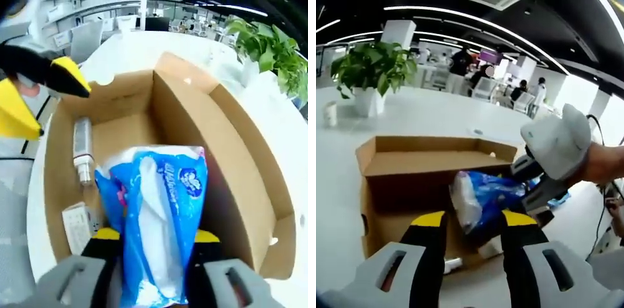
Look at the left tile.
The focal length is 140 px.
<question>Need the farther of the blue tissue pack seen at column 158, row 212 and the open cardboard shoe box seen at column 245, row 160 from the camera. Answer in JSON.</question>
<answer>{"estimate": "open cardboard shoe box"}</answer>
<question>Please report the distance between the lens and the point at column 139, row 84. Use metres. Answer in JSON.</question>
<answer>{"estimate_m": 0.196}</answer>
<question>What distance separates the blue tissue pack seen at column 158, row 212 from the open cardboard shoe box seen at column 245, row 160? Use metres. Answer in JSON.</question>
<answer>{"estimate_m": 0.160}</answer>
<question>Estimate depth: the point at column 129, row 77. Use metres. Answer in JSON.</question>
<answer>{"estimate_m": 0.180}</answer>
